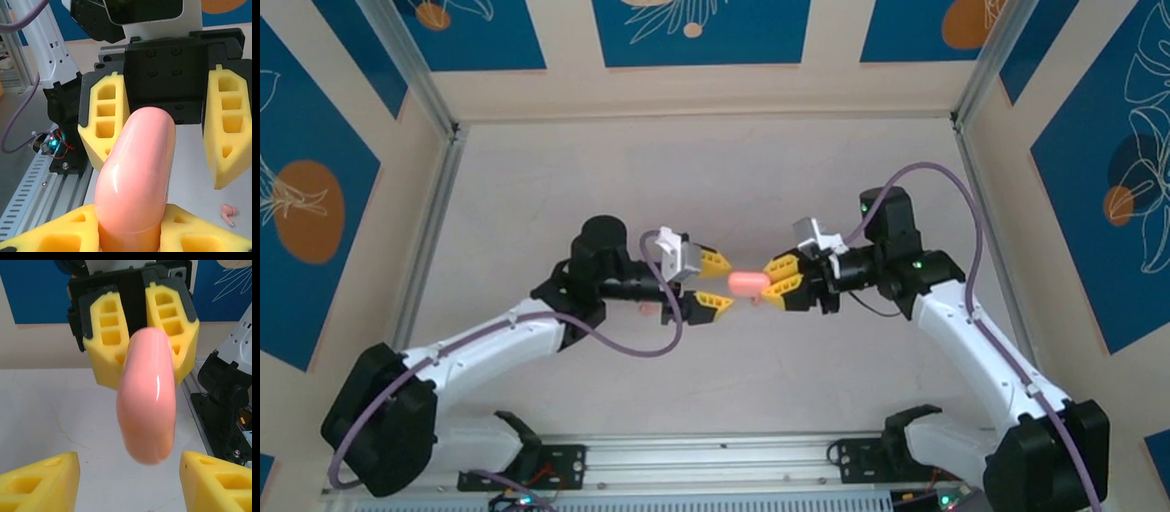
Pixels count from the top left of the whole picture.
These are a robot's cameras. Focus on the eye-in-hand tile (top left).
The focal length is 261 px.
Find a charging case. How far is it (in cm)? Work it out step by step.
Location: (135, 174)
Edge pixels: (96, 182), (166, 192)
Apparent span = √((166 − 96)² + (192 − 182)²) = 71 px
Physical span ≈ 2.1 cm
Distance from the camera = focal length × physical span ÷ apparent span = 261 × 2.1 ÷ 71 = 7.7 cm
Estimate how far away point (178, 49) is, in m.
0.161
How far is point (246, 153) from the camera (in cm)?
12.5
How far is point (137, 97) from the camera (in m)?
0.189
